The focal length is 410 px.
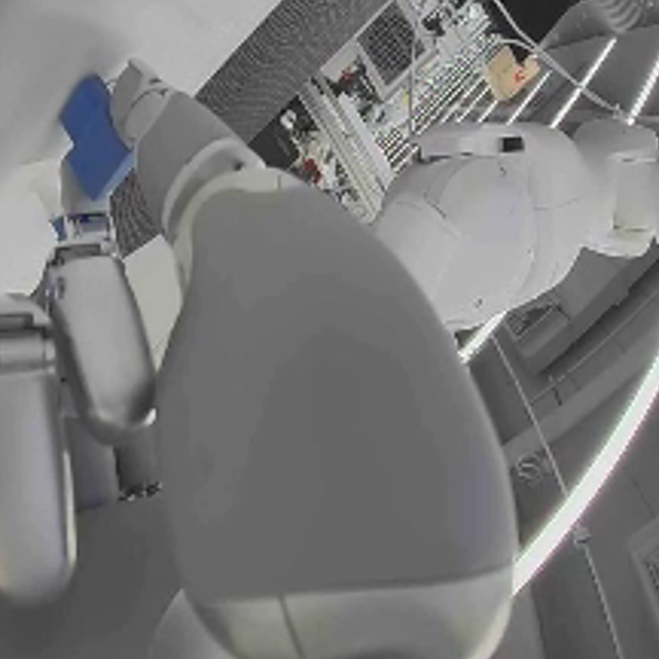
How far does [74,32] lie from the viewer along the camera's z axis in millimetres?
86

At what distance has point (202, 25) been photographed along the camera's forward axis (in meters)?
0.149

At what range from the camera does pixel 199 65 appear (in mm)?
184

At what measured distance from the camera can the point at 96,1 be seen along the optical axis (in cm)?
8.4

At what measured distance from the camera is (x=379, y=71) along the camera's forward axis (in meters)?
2.896

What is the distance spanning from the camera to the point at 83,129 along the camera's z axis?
0.352ft

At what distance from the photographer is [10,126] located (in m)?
0.094
